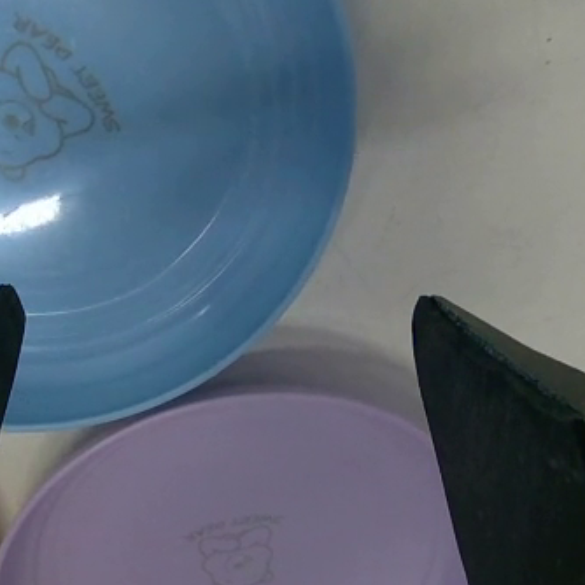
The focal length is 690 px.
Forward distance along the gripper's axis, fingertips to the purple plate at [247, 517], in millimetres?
6
